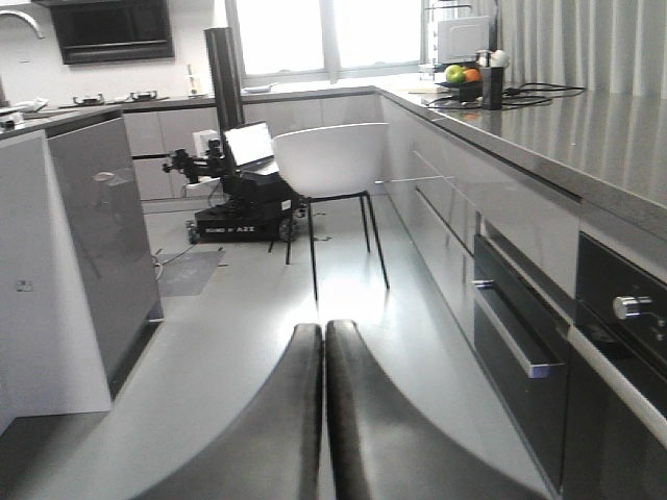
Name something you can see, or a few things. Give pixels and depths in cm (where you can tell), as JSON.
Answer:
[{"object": "laptop", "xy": [248, 144]}, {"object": "white chair", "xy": [327, 156], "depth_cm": 231.7}]

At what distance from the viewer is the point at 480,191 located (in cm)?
145.4

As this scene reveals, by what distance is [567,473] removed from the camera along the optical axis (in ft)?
3.451

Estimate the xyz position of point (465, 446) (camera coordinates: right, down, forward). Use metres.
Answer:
(0.397, 0.603, 1.425)

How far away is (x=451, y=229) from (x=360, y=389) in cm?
187.5

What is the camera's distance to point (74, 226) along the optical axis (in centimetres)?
158.2

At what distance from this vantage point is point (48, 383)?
169.1 centimetres

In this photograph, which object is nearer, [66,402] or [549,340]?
[549,340]

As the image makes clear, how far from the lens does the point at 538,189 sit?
1.043 metres

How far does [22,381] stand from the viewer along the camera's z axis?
168.4 cm

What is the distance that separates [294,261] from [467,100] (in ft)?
4.284

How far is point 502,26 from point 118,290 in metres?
2.490

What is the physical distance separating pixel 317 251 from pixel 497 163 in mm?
1825

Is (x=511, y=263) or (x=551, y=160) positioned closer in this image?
(x=551, y=160)

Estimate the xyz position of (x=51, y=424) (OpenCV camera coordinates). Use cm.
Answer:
(-86.4, 63.5, 167.1)

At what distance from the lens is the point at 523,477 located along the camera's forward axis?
130.7cm

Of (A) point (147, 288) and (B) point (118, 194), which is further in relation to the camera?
(A) point (147, 288)

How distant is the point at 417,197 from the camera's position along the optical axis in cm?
257.2
